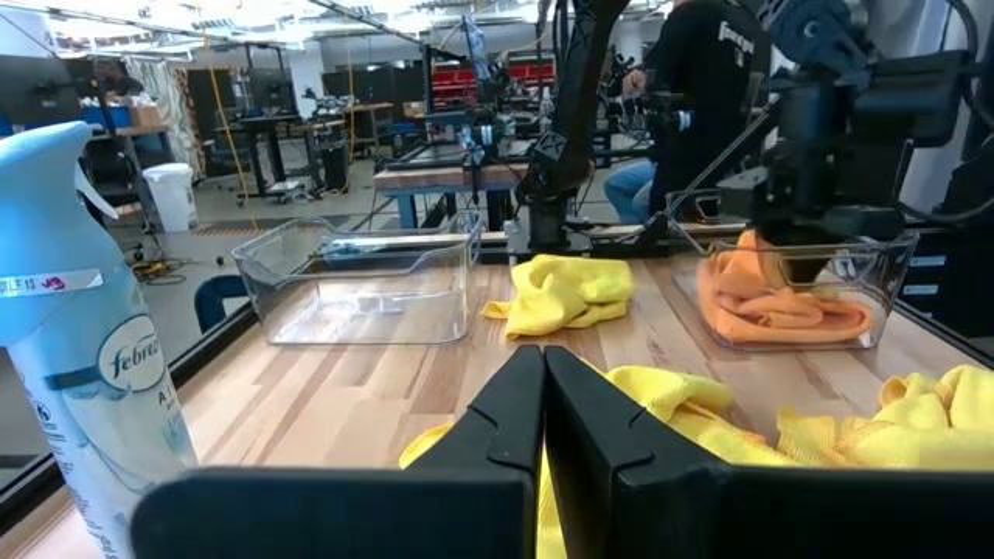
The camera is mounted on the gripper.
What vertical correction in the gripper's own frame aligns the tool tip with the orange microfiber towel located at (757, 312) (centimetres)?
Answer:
down: 14
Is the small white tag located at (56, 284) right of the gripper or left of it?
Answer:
left
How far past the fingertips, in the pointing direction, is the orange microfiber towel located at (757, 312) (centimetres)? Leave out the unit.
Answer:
35
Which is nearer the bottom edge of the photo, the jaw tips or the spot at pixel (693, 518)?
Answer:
the spot at pixel (693, 518)
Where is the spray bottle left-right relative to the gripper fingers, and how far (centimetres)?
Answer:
left: 21
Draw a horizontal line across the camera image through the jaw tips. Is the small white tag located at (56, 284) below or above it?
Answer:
above
